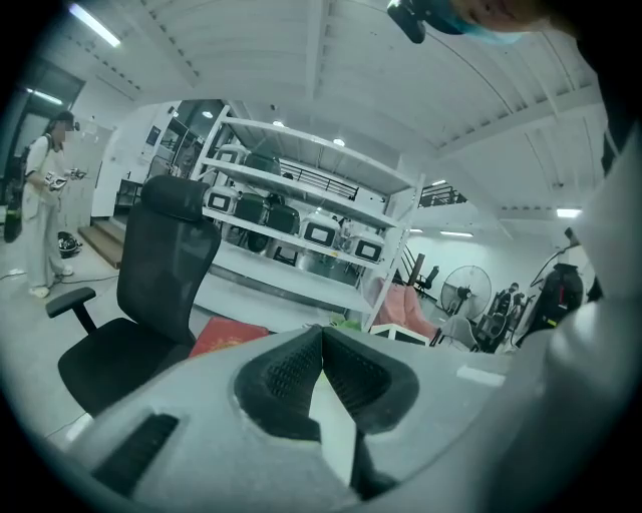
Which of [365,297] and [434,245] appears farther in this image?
[434,245]

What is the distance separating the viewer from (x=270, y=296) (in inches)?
74.78

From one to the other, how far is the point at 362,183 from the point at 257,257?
1.54 m

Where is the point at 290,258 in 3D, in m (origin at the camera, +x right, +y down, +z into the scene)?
(-0.704, 0.111, 3.357)

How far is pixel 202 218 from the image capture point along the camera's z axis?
497mm

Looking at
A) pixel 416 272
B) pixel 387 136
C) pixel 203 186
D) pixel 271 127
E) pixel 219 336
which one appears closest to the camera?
pixel 219 336

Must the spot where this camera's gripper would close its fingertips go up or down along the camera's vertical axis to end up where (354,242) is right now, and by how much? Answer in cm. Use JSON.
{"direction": "up", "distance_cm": 14.2}

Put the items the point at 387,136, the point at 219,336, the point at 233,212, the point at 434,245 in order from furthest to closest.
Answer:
the point at 434,245 > the point at 387,136 > the point at 233,212 > the point at 219,336

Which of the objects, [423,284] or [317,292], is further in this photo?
[423,284]

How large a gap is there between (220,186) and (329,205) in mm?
1116

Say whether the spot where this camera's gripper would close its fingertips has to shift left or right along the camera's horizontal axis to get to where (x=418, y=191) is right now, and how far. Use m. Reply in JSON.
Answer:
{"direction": "right", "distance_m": 0.913}

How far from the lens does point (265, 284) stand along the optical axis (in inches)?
75.45

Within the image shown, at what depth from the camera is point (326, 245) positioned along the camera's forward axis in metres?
1.22

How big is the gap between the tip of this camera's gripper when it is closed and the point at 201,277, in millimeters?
595

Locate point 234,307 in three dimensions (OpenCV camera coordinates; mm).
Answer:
(-916, 568, 1414)

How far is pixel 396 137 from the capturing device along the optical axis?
167.4cm

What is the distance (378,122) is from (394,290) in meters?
2.27

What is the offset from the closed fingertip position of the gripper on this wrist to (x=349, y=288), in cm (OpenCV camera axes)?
(34.0, 38.7, 174.5)

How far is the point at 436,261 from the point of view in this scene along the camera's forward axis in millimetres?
4645

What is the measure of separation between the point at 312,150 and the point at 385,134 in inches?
47.79

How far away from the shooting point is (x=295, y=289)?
1298 millimetres

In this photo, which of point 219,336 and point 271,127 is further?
point 271,127

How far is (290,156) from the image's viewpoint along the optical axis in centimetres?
156.2

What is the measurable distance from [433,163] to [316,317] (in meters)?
2.75

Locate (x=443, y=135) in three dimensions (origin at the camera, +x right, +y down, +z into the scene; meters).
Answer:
(1.633, -1.575, 1.389)

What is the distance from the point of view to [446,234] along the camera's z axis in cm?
447.7

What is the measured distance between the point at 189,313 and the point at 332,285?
1.44m
